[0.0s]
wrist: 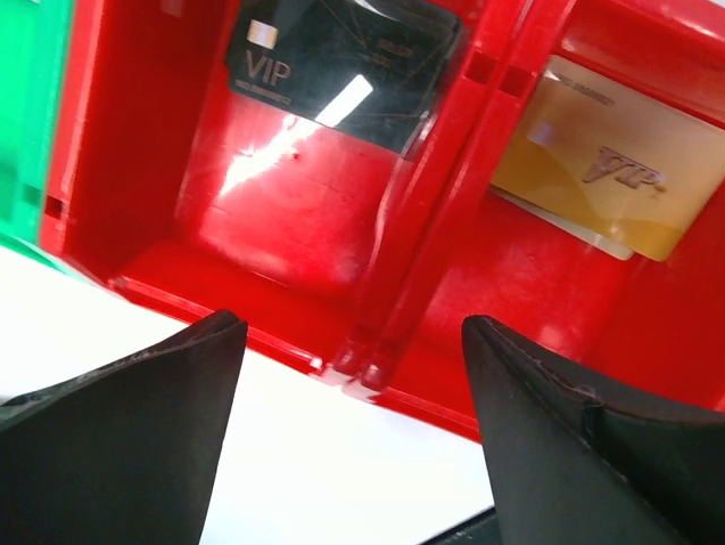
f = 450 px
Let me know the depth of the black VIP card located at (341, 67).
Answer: 7.5 inches
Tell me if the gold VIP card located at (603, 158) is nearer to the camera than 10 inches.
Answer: yes
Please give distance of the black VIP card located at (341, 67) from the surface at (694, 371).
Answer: 7.4 inches
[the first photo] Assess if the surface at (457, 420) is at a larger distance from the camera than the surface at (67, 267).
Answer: yes
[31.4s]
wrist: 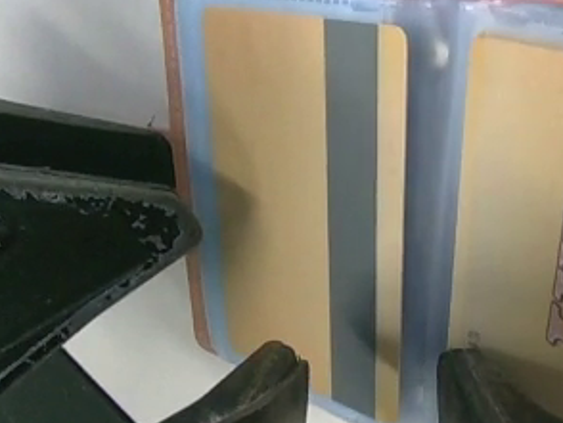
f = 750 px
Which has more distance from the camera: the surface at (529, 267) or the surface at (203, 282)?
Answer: the surface at (203, 282)
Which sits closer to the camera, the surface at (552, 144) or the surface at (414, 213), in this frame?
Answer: the surface at (552, 144)
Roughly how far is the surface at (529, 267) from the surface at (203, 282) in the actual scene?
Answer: 3.9 inches
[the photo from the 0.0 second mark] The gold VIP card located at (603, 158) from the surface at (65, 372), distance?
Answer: 12.1 inches
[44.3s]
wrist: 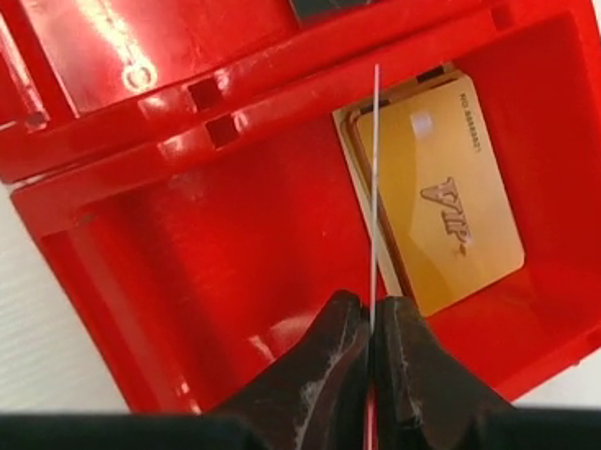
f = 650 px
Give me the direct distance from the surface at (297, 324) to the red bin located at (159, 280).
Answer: 2.2 inches
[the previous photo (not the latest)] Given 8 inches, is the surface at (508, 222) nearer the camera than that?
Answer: yes
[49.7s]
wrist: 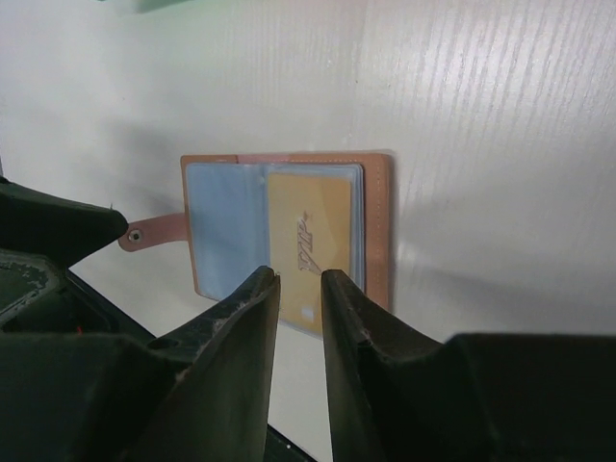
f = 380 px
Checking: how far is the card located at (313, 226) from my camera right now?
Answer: 7.8 inches
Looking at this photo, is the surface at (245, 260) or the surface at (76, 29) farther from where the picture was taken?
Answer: the surface at (76, 29)
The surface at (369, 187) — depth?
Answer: 7.0 inches
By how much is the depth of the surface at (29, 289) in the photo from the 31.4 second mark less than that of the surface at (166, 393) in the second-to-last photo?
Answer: 1.9 inches
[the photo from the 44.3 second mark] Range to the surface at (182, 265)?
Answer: 9.5 inches
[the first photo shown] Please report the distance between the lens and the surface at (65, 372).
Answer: 10.4 inches
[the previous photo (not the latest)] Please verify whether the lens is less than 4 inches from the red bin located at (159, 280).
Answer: no
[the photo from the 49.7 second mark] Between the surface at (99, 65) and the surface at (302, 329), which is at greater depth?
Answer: the surface at (99, 65)
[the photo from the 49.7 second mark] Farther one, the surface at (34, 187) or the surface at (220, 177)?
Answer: the surface at (34, 187)
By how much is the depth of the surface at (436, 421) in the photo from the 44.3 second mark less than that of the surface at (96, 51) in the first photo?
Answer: 2.4 inches
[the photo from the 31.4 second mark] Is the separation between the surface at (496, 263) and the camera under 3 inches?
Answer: no
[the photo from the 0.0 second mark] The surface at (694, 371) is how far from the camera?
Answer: 6.7 inches
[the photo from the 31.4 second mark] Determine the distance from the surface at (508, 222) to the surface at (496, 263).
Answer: 0.3 inches
